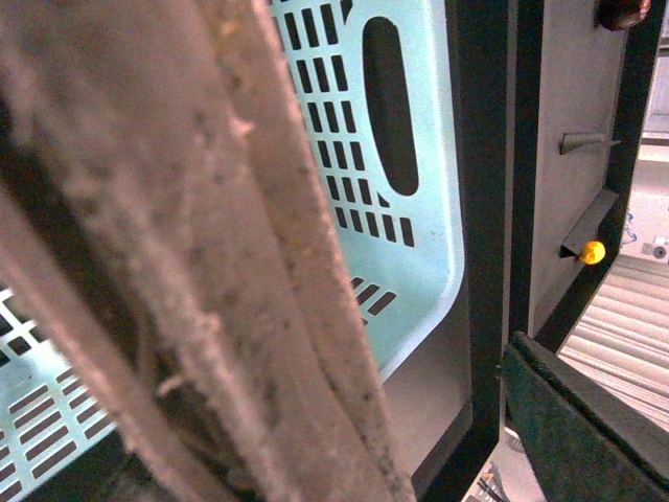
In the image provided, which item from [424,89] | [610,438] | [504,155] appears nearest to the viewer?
[610,438]

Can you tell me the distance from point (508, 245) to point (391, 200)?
456 millimetres

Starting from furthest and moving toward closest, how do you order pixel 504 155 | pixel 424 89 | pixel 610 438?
pixel 504 155 → pixel 424 89 → pixel 610 438

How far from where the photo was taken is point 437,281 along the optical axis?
12.21 inches

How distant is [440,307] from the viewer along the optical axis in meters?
0.304

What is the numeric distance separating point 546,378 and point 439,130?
198 millimetres

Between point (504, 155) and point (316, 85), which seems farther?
point (504, 155)

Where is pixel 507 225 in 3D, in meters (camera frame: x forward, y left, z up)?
(0.667, -0.278, 0.049)

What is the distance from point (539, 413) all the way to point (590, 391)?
0.042 ft

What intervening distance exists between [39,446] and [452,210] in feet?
1.007

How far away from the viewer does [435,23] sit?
22.9cm

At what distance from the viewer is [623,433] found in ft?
0.222

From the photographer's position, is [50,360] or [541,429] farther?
[50,360]

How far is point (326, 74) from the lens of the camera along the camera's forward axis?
286 mm

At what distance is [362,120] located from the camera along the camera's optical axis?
28.7 centimetres

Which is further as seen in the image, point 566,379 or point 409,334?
point 409,334

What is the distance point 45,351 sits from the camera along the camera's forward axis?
287 millimetres

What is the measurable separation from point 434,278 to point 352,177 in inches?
3.87

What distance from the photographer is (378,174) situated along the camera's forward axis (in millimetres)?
301

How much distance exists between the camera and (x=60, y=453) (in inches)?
9.98

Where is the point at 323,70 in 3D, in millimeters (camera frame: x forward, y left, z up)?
(286, 7, 127)

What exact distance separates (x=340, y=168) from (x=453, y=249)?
0.105 metres

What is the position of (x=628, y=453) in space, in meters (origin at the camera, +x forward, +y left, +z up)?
(0.066, -0.047, -0.031)
